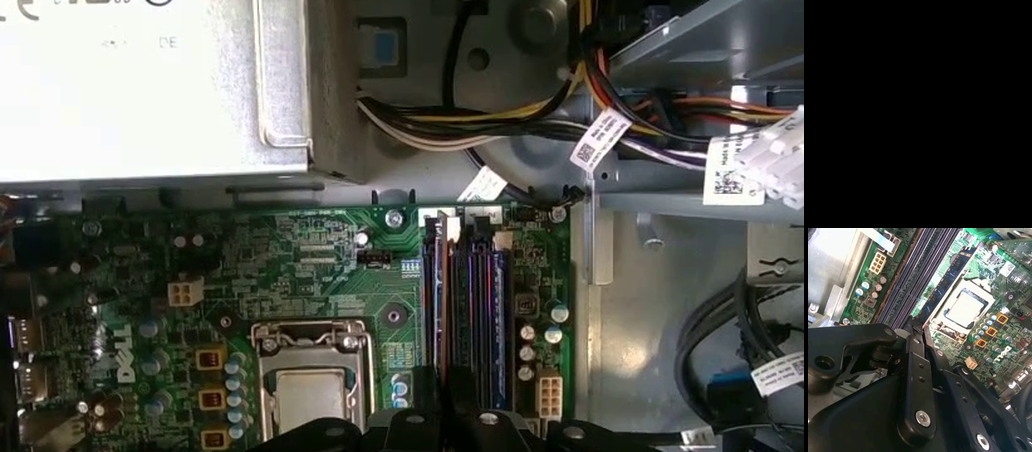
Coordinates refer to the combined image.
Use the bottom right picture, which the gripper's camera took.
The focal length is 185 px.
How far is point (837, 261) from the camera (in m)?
0.203
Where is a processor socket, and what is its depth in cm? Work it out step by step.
Pixel: (966, 307)
Edge pixels: (944, 334), (980, 286)
Size in pixels = sqrt((980 - 944)**2 + (334 - 286)**2) = 60 px
Actual size ~ 6.7 cm
Distance from the camera = focal length * actual size / size in pixels = 185 * 6.7 / 60 = 20.7 cm
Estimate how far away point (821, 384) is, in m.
0.066
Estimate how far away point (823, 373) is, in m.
0.066
